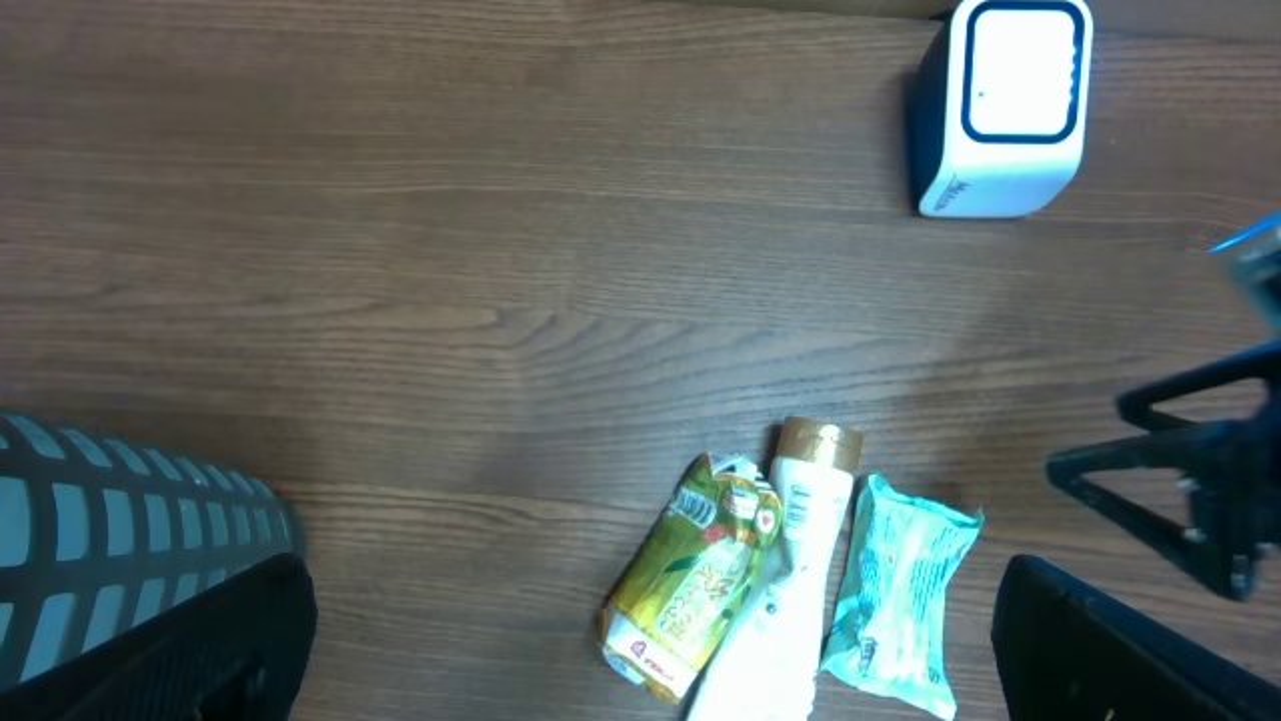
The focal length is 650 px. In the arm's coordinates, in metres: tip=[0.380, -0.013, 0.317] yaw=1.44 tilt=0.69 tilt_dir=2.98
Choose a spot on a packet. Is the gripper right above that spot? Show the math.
Packet: pixel (673, 603)
Spot straight below the gripper: (624, 536)
Offset right in the picture ≈ 0.027 m
Offset up in the picture ≈ -0.036 m
Picture right, in the arm's axes = (cos(yaw), sin(yaw)) = (cos(1.44), sin(1.44)) = (0.130, 0.991)
Picture up, in the arm's axes = (-sin(yaw), cos(yaw)) = (-0.991, 0.130)
Move = offset right * picture right + offset up * picture up = 0.027 * (0.130, 0.991) + (-0.036) * (-0.991, 0.130) = (0.039, 0.022) m
Goal = tip + move = (0.380, -0.013) + (0.039, 0.022) = (0.419, 0.009) m
Distance to move = sqrt(0.039^2 + 0.022^2) = 0.045 m
Lined up (within 0.02 m)? 0.045 >= 0.02, so no
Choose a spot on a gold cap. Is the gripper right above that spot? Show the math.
Gold cap: pixel (815, 441)
Spot straight below the gripper: (624, 536)
Offset right in the picture ≈ 0.109 m
Offset up in the picture ≈ 0.055 m
Picture right, in the arm's axes = (cos(yaw), sin(yaw)) = (cos(1.44), sin(1.44)) = (0.130, 0.991)
Picture up, in the arm's axes = (-sin(yaw), cos(yaw)) = (-0.991, 0.130)
Move = offset right * picture right + offset up * picture up = 0.109 * (0.130, 0.991) + 0.055 * (-0.991, 0.130) = (-0.040, 0.115) m
Goal = tip + move = (0.380, -0.013) + (-0.040, 0.115) = (0.340, 0.102) m
Distance to move = sqrt((-0.040)^2 + 0.115^2) = 0.122 m
Lined up (within 0.02 m)? 0.122 >= 0.02, so no
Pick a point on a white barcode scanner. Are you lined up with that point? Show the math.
White barcode scanner: pixel (997, 93)
Spot straight below the gripper: (624, 536)
Offset right in the picture ≈ 0.225 m
Offset up in the picture ≈ 0.269 m
Picture right, in the arm's axes = (cos(yaw), sin(yaw)) = (cos(1.44), sin(1.44)) = (0.130, 0.991)
Picture up, in the arm's axes = (-sin(yaw), cos(yaw)) = (-0.991, 0.130)
Move = offset right * picture right + offset up * picture up = 0.225 * (0.130, 0.991) + 0.269 * (-0.991, 0.130) = (-0.237, 0.258) m
Goal = tip + move = (0.380, -0.013) + (-0.237, 0.258) = (0.143, 0.245) m
Distance to move = sqrt((-0.237)^2 + 0.258^2) = 0.350 m
Lined up (within 0.02 m)? 0.350 >= 0.02, so no
